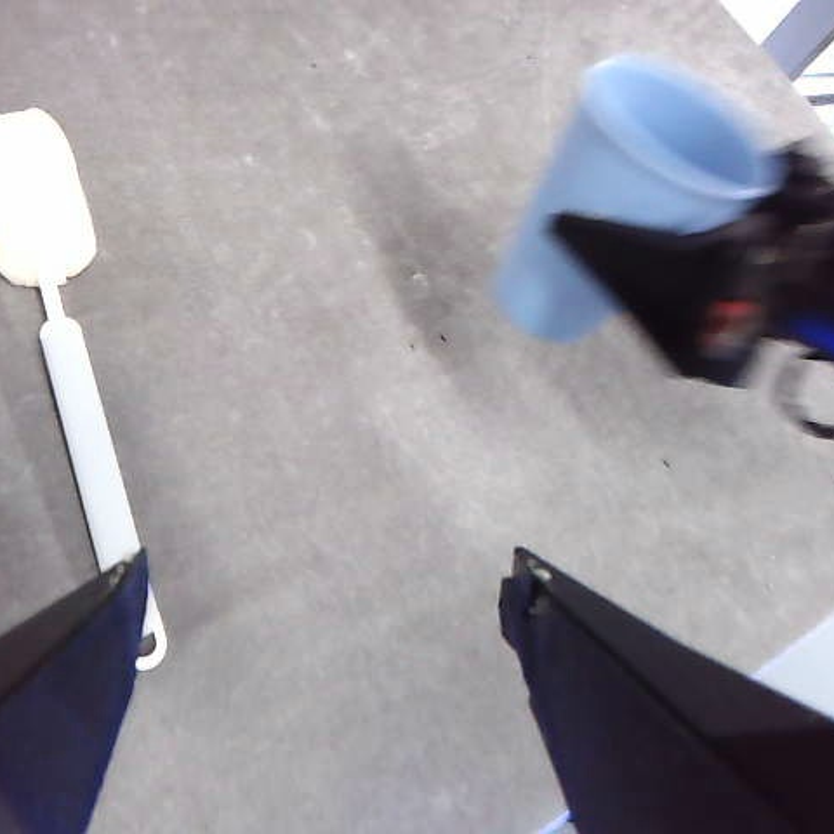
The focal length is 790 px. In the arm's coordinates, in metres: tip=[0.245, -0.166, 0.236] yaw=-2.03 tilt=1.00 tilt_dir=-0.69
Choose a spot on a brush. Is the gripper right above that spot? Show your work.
Brush: pixel (80, 436)
Where the gripper would land: (137, 797)
Error right in the image ~ -0.048 m
Error up in the image ~ 0.142 m
Image right, in the arm's axes = (cos(yaw), sin(yaw)) = (cos(-2.03), sin(-2.03)) = (-0.443, -0.896)
Image up, in the arm's axes = (-sin(yaw), cos(yaw)) = (0.896, -0.443)
Move = error right * image right + error up * image up = -0.048 * (-0.443, -0.896) + 0.142 * (0.896, -0.443) = (0.148, -0.020) m
Target = tip + move = (0.245, -0.166) + (0.148, -0.020) = (0.393, -0.186) m
Distance to move = sqrt(0.148**2 + (-0.020)**2) = 0.149 m
Lined up (within 0.02 m)? 0.149 >= 0.02, so no
